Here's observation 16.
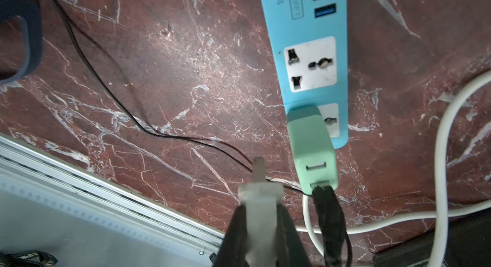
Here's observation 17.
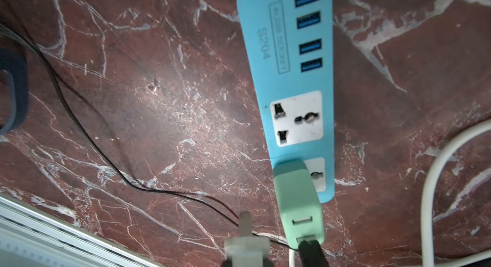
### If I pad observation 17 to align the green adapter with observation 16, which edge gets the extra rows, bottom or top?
Bottom

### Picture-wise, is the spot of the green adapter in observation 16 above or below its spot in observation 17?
Above

